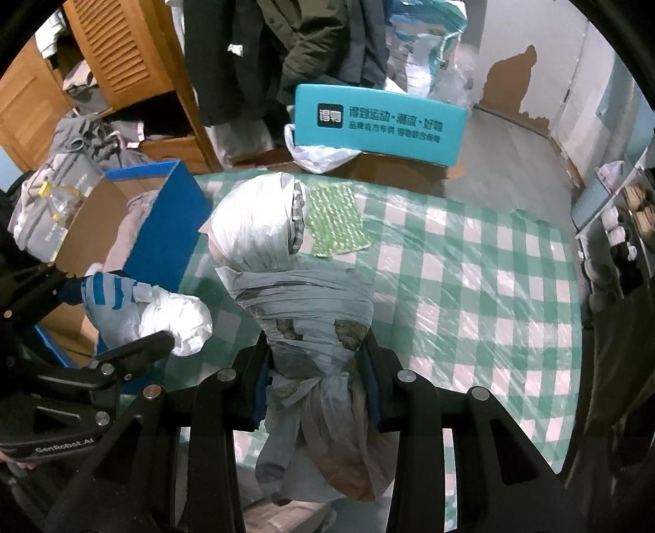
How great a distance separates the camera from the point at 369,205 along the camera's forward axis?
0.348 metres

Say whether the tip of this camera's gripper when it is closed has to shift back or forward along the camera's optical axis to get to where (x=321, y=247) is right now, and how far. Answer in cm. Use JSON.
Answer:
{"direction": "forward", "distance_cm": 19.3}

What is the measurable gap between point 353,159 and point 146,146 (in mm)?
890

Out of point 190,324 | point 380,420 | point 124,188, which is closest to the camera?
point 380,420

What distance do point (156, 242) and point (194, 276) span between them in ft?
0.249

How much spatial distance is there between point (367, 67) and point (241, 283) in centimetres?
50.8

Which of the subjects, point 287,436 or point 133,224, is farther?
point 133,224

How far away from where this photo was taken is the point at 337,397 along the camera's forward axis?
8.6 cm

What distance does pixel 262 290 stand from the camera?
97 mm

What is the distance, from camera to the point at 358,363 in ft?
0.300

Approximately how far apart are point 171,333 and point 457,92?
599mm

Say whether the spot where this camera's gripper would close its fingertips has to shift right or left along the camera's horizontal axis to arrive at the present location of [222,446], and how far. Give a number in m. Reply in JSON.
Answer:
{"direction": "left", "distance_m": 0.024}

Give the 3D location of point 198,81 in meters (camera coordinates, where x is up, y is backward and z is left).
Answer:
(0.445, -0.443, 0.288)

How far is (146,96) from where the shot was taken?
55.9cm

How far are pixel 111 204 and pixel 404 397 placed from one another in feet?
1.759

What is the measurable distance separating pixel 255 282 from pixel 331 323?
1.31 inches

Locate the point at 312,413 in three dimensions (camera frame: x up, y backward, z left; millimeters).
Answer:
(-57, -86, 2)

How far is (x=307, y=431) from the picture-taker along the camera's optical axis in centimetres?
8.2

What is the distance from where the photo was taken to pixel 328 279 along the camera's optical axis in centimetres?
9.7

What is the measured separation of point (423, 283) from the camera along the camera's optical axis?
0.307 metres

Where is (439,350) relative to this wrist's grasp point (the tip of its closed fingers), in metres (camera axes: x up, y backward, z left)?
(-0.067, -0.140, -0.148)

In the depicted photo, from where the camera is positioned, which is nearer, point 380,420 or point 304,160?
point 380,420

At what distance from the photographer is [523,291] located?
275 millimetres

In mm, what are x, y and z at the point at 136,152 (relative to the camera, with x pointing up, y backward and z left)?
(482, -797, 777)

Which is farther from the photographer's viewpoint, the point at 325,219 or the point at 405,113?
the point at 405,113

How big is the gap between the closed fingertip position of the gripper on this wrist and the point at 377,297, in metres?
0.191

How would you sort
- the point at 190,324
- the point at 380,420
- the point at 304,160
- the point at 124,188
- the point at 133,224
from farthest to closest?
the point at 304,160, the point at 124,188, the point at 133,224, the point at 190,324, the point at 380,420
